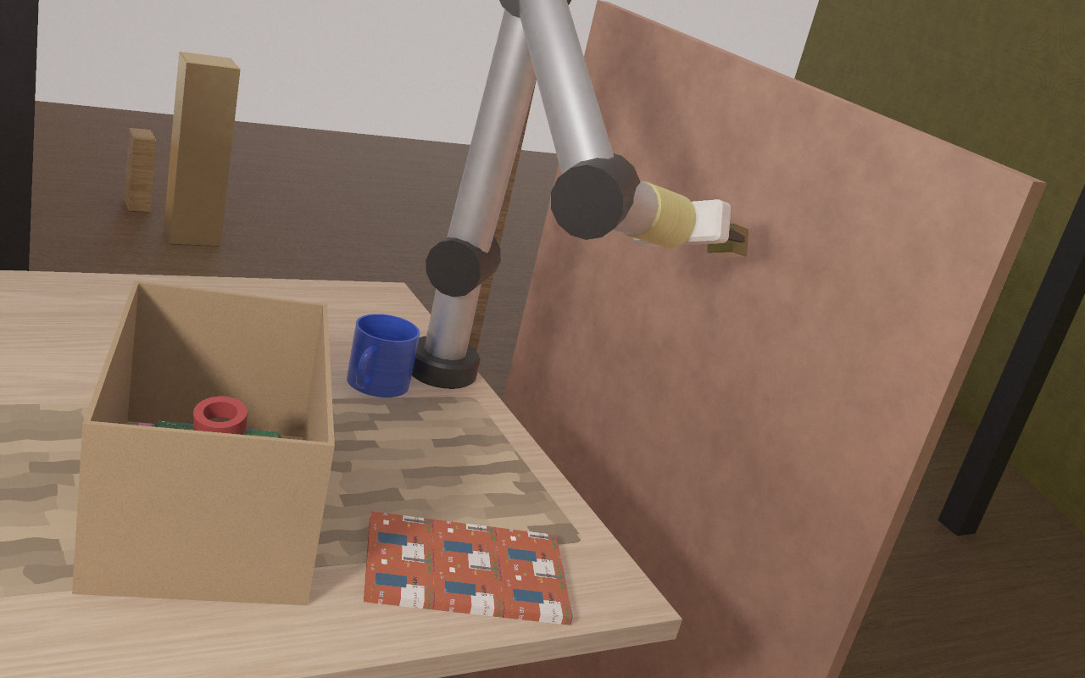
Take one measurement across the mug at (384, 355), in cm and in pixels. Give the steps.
Actual size: about 8.0 cm
Opposite edges: (351, 350), (413, 361)
Apparent size = sqrt((413 - 351)^2 + (361 - 350)^2) = 63 px
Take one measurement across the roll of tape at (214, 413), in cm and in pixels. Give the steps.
Actual size: about 5.0 cm
Opposite edges: (193, 412), (245, 416)
Apparent size = sqrt((245 - 193)^2 + (416 - 412)^2) = 52 px
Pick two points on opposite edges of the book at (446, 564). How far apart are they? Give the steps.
Actual size: about 20.0 cm
Opposite edges: (367, 556), (565, 578)
Apparent size = sqrt((565 - 367)^2 + (578 - 556)^2) = 199 px
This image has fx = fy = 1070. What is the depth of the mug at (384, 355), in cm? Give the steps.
Depth = focal length * actual size / apparent size = 1070 * 8.0 / 63 = 135.9 cm
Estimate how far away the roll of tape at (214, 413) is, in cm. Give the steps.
Depth = focal length * actual size / apparent size = 1070 * 5.0 / 52 = 102.9 cm
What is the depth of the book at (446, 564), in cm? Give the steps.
Depth = focal length * actual size / apparent size = 1070 * 20.0 / 199 = 107.5 cm
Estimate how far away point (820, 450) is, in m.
1.250
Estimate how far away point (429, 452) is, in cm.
127.4
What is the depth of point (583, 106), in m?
1.128
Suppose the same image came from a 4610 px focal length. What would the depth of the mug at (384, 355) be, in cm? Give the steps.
Depth = focal length * actual size / apparent size = 4610 * 8.0 / 63 = 585.4 cm
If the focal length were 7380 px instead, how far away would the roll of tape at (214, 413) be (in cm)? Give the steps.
Depth = focal length * actual size / apparent size = 7380 * 5.0 / 52 = 709.6 cm
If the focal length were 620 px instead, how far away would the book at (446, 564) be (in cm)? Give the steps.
Depth = focal length * actual size / apparent size = 620 * 20.0 / 199 = 62.3 cm
